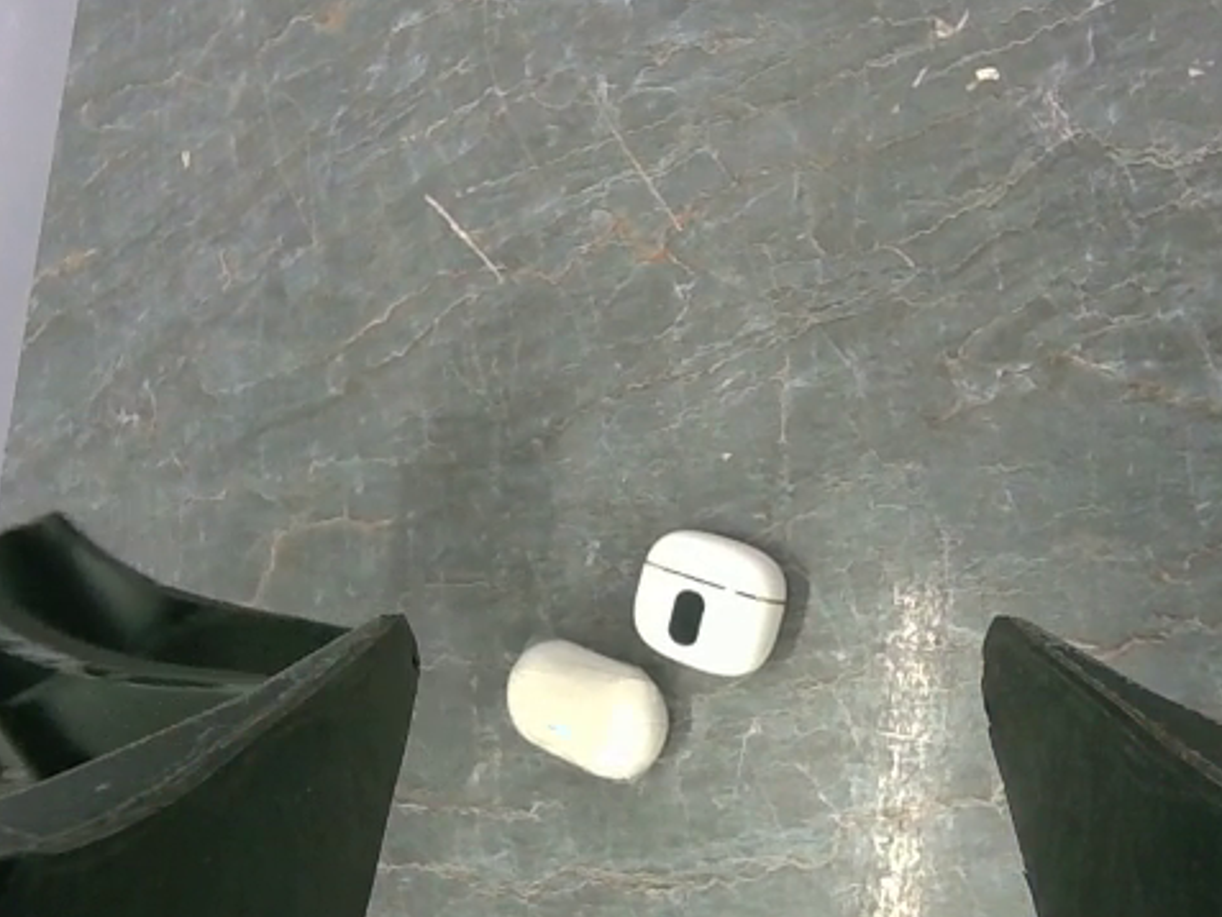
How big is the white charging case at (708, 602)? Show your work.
Actual size ≈ 5.2 cm
Endpoints: (639, 583), (779, 623)
Apparent size = √((779 - 639)² + (623 - 583)²) = 146 px
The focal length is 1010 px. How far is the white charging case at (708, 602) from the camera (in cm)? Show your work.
Distance from the camera = focal length · actual size / apparent size = 1010 · 5.2 / 146 = 36.0 cm
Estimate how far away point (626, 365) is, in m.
0.391
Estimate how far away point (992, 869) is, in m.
0.301
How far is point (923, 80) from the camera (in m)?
0.342
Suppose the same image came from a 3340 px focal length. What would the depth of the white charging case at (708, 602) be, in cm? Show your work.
Distance from the camera = focal length · actual size / apparent size = 3340 · 5.2 / 146 = 119.0 cm
